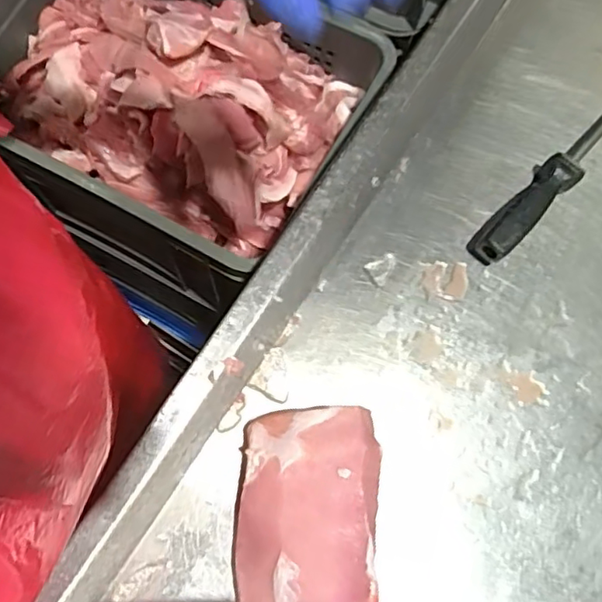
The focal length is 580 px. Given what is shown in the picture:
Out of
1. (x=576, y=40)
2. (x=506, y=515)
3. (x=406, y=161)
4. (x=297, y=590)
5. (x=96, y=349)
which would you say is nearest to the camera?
(x=96, y=349)

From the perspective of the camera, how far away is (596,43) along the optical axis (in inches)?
26.76

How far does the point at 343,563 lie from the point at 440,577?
10.8 centimetres

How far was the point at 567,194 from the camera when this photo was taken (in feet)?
2.008

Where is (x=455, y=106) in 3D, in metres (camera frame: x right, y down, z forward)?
(0.155, -0.198, 0.633)

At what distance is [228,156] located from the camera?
679 millimetres

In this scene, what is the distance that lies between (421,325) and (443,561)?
0.212 meters

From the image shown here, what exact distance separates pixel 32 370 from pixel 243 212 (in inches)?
16.55

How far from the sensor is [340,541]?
1.490ft

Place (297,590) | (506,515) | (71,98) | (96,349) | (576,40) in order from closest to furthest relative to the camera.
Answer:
(96,349), (297,590), (506,515), (576,40), (71,98)

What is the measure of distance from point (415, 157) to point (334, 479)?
0.337 m

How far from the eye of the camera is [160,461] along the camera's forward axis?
1.623ft

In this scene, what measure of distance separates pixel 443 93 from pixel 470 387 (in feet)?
0.988

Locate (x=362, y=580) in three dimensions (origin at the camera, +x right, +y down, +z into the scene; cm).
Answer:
(4.7, 22.0, 45.0)

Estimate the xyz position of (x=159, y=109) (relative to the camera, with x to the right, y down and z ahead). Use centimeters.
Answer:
(-16.6, -22.0, 67.2)

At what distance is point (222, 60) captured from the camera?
68.4 centimetres

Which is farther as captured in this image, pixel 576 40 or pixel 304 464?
pixel 576 40

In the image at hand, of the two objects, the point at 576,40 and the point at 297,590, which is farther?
the point at 576,40

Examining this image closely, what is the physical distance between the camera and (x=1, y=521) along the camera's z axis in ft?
0.998

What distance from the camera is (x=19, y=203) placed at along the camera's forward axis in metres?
0.282

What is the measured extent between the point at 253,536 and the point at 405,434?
0.554 ft

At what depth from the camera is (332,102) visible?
2.660ft

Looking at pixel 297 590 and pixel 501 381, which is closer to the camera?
pixel 297 590
